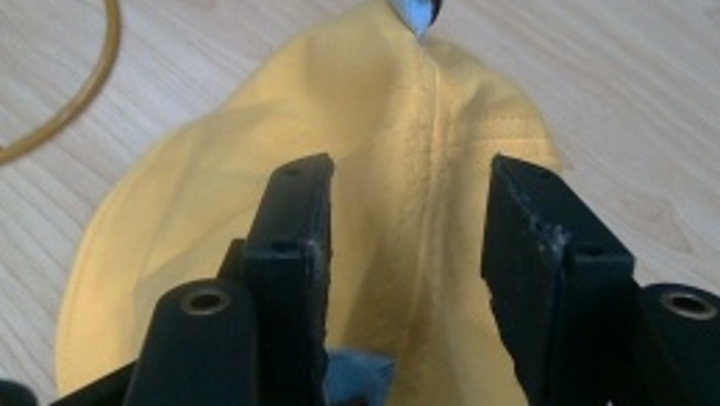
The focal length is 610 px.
1. From where the camera sits, does the spot at column 699, row 112 lie nearer than the spot at column 579, row 343?
no
2. From the viewpoint of this shot, is the spot at column 54, row 12 under 7.7 inches away?
no
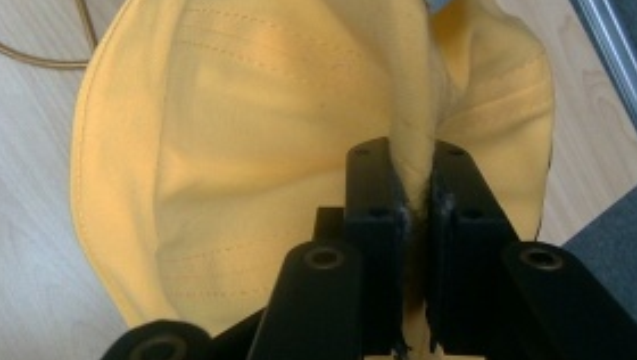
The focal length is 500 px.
3. From where the camera sits, does the yellow hat at column 249, row 101 lie nearer than the metal rail at column 629, row 80?
yes
4. From the viewpoint of this shot, is the spot at column 629, row 37 under 80 inches away?
yes
